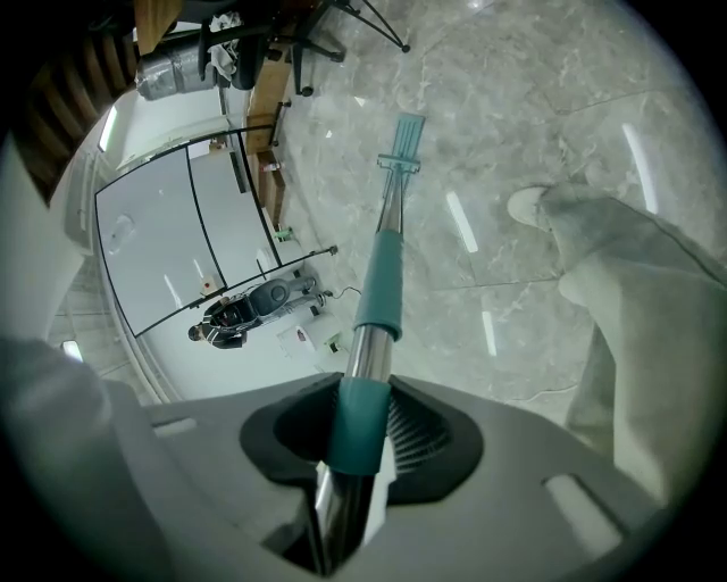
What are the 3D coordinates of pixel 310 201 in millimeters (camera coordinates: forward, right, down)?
(1283, -446, -712)

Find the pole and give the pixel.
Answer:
[379, 273]

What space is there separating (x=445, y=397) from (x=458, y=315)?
701 millimetres

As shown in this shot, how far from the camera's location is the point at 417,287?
797 mm

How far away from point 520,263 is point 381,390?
1.883 ft

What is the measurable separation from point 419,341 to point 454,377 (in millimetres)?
290

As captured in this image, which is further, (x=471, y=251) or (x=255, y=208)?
(x=255, y=208)

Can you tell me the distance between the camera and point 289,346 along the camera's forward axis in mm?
2040

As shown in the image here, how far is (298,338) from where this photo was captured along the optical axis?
206.7 cm

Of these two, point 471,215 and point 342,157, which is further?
point 342,157

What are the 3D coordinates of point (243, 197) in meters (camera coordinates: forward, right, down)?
(2.119, -1.859, -1.400)

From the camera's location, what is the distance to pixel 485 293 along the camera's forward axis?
54.1 cm

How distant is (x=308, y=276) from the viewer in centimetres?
204.5

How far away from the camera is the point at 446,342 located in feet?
2.577

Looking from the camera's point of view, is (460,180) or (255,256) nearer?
(460,180)

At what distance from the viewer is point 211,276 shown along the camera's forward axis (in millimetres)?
921

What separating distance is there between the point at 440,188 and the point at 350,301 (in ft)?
3.801

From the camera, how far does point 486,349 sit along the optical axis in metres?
0.613
